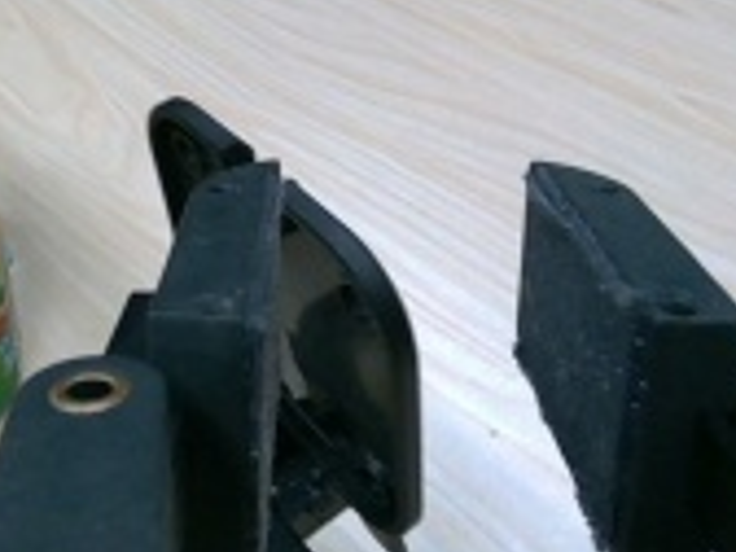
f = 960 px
**Q: distance between the point at <545, 133> and the lid at <339, 357>?
A: 0.156 m
B: 0.261 m**
B: 0.261 m

**please estimate depth for the lid at <339, 357>
A: 0.113 m
B: 0.161 m**
B: 0.161 m

**Quick one: depth of the point at <343, 41>?
A: 0.878 m
B: 0.454 m**
B: 0.454 m

**What's the camera's distance to the point at <10, 374>?
A: 0.323 m
B: 0.711 m
C: 1.054 m
D: 0.479 m**
A: 0.323 m

